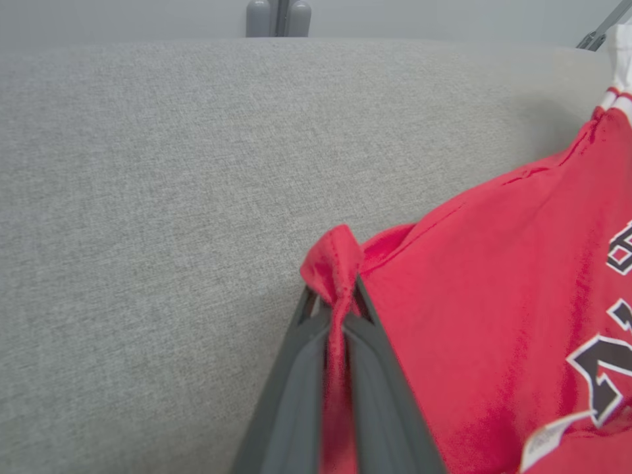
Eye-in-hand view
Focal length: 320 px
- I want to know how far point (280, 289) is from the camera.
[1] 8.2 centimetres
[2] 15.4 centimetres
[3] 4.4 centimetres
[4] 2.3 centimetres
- 2
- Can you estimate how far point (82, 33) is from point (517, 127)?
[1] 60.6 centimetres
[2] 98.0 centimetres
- 1
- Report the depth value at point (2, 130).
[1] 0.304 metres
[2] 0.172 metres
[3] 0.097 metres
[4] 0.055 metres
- 2
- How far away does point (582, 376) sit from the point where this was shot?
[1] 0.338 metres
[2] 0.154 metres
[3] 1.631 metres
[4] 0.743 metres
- 2
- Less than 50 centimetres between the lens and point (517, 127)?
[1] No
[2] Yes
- 2
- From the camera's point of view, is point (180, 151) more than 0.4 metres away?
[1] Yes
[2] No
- 2
